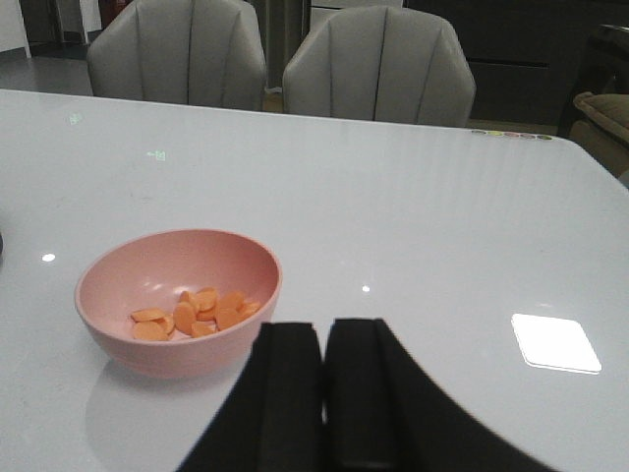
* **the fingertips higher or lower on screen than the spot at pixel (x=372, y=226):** lower
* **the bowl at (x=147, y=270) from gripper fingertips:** 29.0 centimetres
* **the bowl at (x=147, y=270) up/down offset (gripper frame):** down by 9.4 centimetres
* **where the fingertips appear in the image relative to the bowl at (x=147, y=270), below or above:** below
